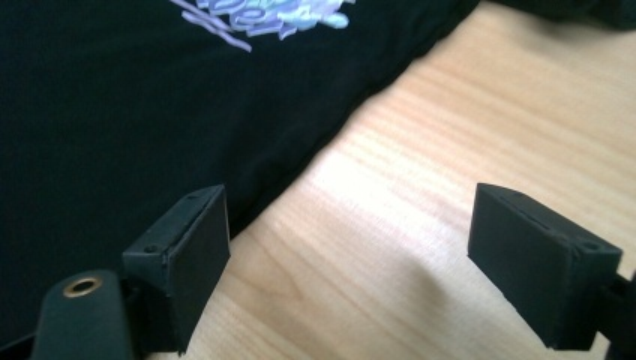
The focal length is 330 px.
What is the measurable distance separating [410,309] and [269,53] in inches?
5.30

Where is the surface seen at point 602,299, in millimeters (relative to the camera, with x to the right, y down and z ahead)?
(53, 22, 60)

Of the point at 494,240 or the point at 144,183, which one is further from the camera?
the point at 144,183

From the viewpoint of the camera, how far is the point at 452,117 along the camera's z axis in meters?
0.152

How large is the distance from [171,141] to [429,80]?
0.415 feet

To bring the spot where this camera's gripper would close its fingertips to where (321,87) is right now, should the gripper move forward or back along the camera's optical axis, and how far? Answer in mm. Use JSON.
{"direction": "forward", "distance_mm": 42}

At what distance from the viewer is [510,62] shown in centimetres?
17.1

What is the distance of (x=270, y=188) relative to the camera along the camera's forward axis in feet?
0.439

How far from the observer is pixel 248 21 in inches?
7.02

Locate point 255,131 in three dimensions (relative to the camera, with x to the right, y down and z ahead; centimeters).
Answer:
(-2.7, -2.1, 14.3)

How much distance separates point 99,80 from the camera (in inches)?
6.20

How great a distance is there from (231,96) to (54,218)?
0.086 meters

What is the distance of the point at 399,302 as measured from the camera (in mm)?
112

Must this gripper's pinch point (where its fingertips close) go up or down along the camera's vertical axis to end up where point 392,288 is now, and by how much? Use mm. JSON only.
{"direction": "down", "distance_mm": 32}

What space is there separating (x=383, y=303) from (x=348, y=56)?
0.118 metres

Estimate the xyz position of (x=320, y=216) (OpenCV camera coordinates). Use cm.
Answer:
(0.1, 1.4, 12.7)

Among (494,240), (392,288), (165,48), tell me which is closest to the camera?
(494,240)

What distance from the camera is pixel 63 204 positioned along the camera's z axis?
127mm

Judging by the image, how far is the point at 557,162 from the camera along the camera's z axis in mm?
141

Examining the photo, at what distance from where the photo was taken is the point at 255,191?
131 millimetres

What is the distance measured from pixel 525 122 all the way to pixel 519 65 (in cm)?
3.9

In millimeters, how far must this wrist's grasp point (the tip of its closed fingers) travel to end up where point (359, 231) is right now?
19

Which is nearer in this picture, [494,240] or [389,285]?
[494,240]

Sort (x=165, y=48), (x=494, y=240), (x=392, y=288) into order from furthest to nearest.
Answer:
(x=165, y=48) > (x=392, y=288) > (x=494, y=240)

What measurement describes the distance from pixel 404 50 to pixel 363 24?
27 millimetres

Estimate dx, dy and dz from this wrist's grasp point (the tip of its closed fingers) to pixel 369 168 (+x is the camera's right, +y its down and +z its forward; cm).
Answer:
(1.3, -1.1, 2.6)

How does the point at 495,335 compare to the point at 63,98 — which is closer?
the point at 495,335
